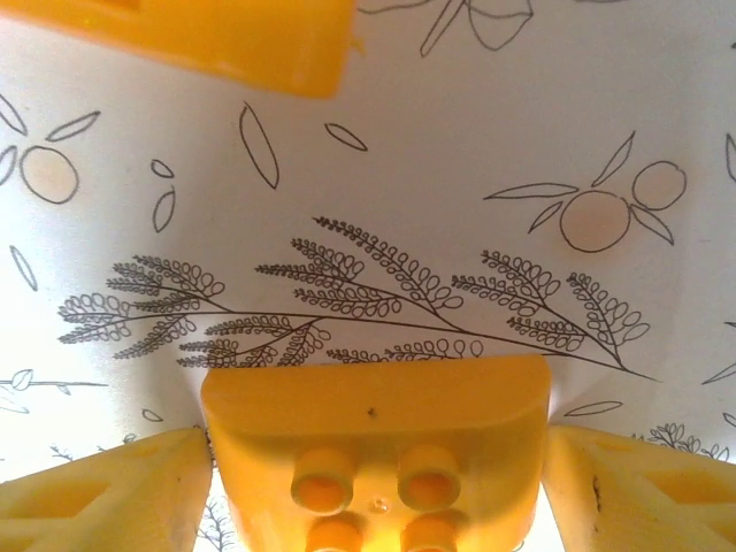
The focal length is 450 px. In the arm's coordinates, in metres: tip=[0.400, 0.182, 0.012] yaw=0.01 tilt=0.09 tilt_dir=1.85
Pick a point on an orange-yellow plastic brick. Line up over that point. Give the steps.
Orange-yellow plastic brick: pixel (374, 397)
Spot straight below the gripper: (377, 446)
Error right in the picture ≈ -0.001 m
Error up in the picture ≈ 0.017 m
Picture right, in the arm's axes = (cos(yaw), sin(yaw)) = (cos(0.01), sin(0.01)) = (1.000, 0.010)
Picture up, in the arm's axes = (-sin(yaw), cos(yaw)) = (-0.010, 1.000)
Move = error right × picture right + error up × picture up = -0.001 × (1.000, 0.010) + 0.017 × (-0.010, 1.000) = (-0.001, 0.017) m
Goal = tip + move = (0.400, 0.182) + (-0.001, 0.017) = (0.399, 0.199) m
Distance to move = √((-0.001)² + 0.017²) = 0.017 m
Lined up already (within 0.02 m)? 0.017 < 0.02, so yes
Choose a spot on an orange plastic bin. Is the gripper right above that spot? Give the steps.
Orange plastic bin: pixel (196, 39)
Spot straight below the gripper: (377, 446)
Error right in the picture ≈ -0.025 m
Error up in the picture ≈ 0.075 m
Picture right, in the arm's axes = (cos(yaw), sin(yaw)) = (cos(0.01), sin(0.01)) = (1.000, 0.010)
Picture up, in the arm's axes = (-sin(yaw), cos(yaw)) = (-0.010, 1.000)
Move = error right × picture right + error up × picture up = -0.025 × (1.000, 0.010) + 0.075 × (-0.010, 1.000) = (-0.026, 0.075) m
Goal = tip + move = (0.400, 0.182) + (-0.026, 0.075) = (0.374, 0.257) m
Distance to move = √((-0.026)² + 0.075²) = 0.079 m
Lined up (within 0.02 m)? 0.079 ≥ 0.02, so no
